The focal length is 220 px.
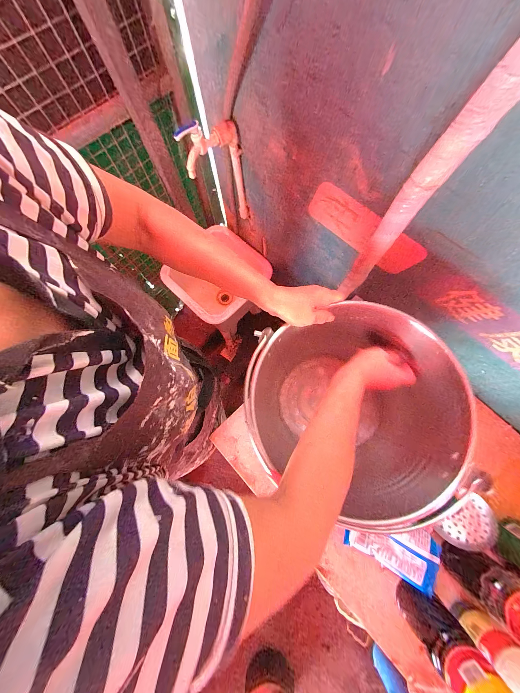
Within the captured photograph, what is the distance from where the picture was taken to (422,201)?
0.292 metres

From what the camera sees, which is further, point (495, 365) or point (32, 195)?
point (495, 365)

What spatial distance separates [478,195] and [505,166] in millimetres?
38

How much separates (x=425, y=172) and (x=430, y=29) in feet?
0.474

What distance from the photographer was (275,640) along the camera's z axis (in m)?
0.990

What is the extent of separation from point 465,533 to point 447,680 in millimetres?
227

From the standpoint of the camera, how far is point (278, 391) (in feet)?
1.865

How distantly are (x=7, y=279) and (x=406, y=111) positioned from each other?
18.69 inches

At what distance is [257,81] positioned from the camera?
1.364ft

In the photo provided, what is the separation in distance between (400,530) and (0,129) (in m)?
0.540

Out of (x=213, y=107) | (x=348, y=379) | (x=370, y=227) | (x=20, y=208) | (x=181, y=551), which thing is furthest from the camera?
(x=213, y=107)

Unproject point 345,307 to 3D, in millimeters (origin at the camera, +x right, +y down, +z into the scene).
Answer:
(137, -63, 359)

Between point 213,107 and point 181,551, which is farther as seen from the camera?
point 213,107

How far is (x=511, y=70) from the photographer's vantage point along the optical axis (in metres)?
0.177

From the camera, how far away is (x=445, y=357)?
1.057 ft

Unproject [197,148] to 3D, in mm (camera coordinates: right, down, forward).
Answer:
(-143, -454, 511)

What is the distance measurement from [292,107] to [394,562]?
915 millimetres

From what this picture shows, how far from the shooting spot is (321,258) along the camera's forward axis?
0.624 m

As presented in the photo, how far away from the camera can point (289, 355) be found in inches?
22.98

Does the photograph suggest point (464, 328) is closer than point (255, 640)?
Yes

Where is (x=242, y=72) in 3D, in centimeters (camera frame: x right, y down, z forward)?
(-3.4, -52.8, 43.0)

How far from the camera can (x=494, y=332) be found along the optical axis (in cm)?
41.4

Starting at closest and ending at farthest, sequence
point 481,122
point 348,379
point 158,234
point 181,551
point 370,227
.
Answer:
1. point 181,551
2. point 481,122
3. point 158,234
4. point 348,379
5. point 370,227
